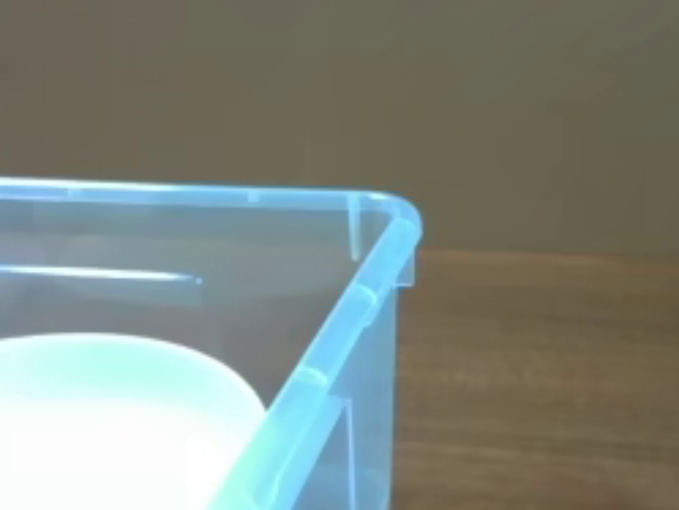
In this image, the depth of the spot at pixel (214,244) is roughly 38.2 cm.
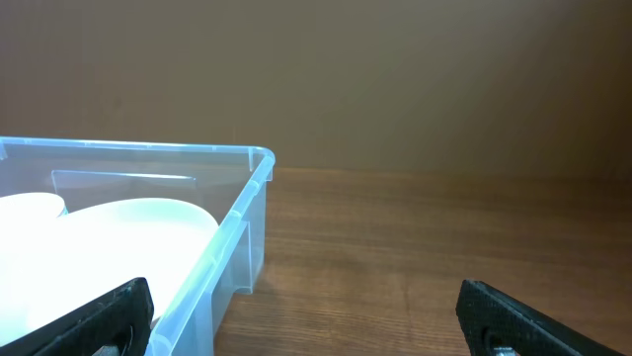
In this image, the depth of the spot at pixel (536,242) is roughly 42.3 cm.
